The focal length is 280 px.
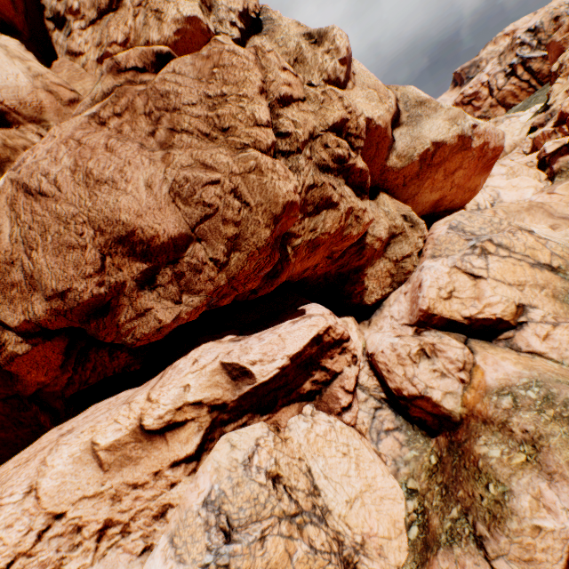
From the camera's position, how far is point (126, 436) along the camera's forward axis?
8.29m

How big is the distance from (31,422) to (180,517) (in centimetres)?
777

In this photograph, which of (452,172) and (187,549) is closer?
(187,549)

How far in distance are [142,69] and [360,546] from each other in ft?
61.4

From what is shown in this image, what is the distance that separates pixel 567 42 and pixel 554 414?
38297 millimetres

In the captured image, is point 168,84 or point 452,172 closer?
point 168,84

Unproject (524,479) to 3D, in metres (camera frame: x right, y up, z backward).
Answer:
(6.62, -5.37, -7.83)

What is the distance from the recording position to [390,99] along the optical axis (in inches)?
515

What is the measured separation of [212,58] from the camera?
9172 millimetres

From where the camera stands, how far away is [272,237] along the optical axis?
8852mm

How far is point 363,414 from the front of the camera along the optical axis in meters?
13.1

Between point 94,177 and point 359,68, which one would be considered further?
point 359,68

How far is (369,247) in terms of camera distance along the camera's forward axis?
14.1 metres

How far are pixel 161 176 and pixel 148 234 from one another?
1.76m

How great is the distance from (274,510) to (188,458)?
3.06 meters

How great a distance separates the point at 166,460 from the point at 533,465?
34.8ft

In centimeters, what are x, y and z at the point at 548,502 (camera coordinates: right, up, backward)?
(674, -558, -727)

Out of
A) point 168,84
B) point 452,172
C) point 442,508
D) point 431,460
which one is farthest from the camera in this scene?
point 452,172

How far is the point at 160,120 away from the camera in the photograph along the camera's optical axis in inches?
356

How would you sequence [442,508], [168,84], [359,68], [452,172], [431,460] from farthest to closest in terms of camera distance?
[452,172] > [359,68] > [431,460] > [442,508] > [168,84]

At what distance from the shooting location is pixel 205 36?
12.6 metres

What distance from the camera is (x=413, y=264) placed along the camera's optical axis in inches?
581

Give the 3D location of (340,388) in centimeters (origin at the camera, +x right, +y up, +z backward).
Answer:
(243, -450, -1224)
